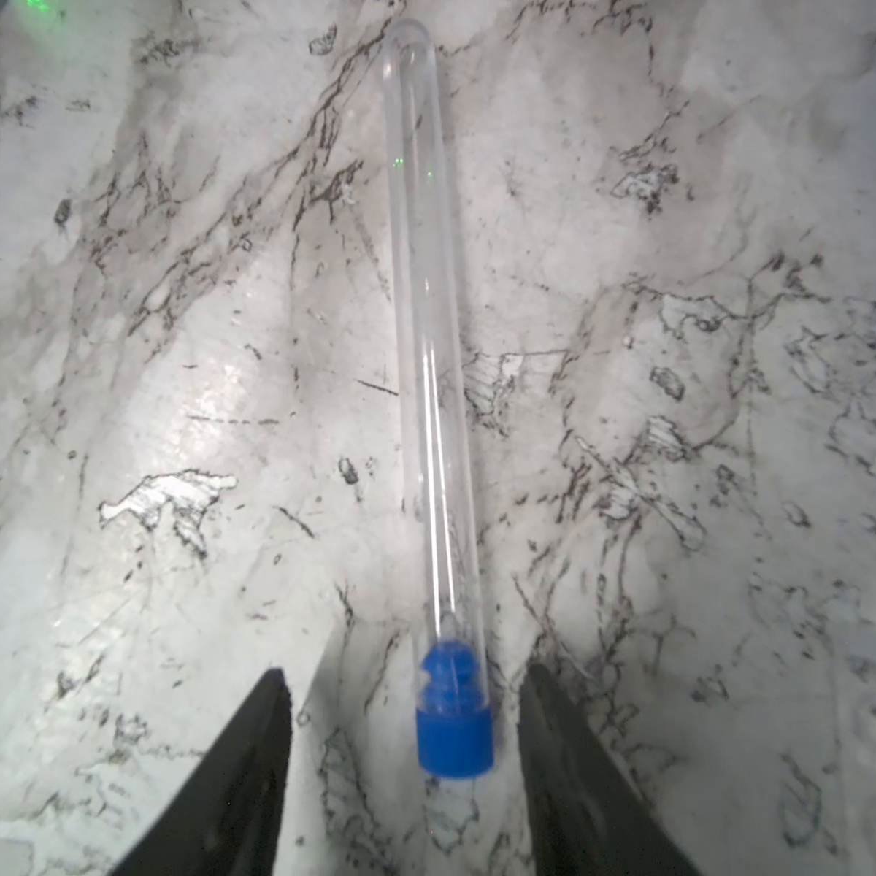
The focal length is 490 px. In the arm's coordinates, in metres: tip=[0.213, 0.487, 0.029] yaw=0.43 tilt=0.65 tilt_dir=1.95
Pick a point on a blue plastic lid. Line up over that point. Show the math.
Blue plastic lid: at (453, 709)
Where the gripper would land: (390, 676)
Error right in the image ≈ 0.012 m
Error up in the image ≈ -0.002 m
Image right, in the arm's axes = (cos(yaw), sin(yaw)) = (cos(0.43), sin(0.43)) = (0.909, 0.417)
Image up, in the arm's axes = (-sin(yaw), cos(yaw)) = (-0.417, 0.909)
Move = error right × image right + error up × image up = 0.012 × (0.909, 0.417) + (-0.002) × (-0.417, 0.909) = (0.012, 0.003) m
New position = tip + move = (0.213, 0.487) + (0.012, 0.003) = (0.225, 0.490) m
Distance to move = √(0.012² + 0.003²) = 0.012 m
Lined up already (within 0.02 m)? 0.012 < 0.02, so yes
